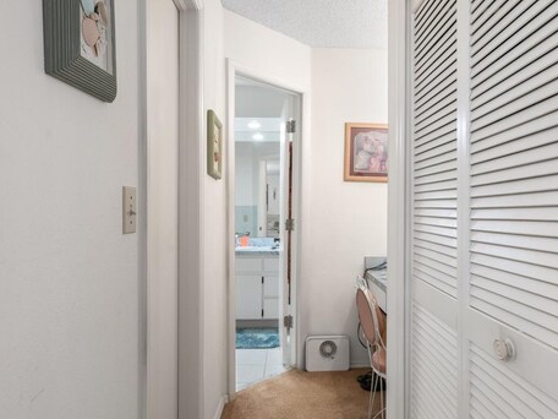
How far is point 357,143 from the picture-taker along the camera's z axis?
2.96 m

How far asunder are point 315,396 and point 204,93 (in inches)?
78.1

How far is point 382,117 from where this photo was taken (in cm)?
298

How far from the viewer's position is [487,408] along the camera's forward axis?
87 centimetres

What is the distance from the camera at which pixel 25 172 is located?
610 mm

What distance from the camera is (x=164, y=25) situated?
1549 millimetres

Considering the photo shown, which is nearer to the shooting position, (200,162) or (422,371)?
(422,371)

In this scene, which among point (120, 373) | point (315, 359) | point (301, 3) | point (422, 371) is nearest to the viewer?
point (120, 373)

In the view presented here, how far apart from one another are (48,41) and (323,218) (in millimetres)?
2458

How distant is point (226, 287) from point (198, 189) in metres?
0.92

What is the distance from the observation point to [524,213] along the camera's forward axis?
738mm

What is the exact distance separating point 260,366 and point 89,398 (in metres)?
2.41

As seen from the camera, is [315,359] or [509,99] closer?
[509,99]

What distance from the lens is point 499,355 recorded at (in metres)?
0.78

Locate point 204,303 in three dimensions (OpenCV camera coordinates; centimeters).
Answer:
(-35, 45, 183)

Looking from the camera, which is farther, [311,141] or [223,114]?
[311,141]

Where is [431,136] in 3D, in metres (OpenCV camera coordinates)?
(0.52, -0.25, 1.27)

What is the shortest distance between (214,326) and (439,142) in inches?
60.2

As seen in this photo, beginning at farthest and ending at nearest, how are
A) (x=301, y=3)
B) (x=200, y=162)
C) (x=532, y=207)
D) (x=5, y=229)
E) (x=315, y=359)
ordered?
(x=315, y=359)
(x=301, y=3)
(x=200, y=162)
(x=532, y=207)
(x=5, y=229)

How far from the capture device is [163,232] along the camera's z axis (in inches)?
59.5

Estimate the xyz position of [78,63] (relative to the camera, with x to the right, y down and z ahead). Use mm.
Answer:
(-343, -252, 700)

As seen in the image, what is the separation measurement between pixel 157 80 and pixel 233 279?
4.64 feet

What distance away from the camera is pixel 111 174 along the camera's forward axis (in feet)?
2.99
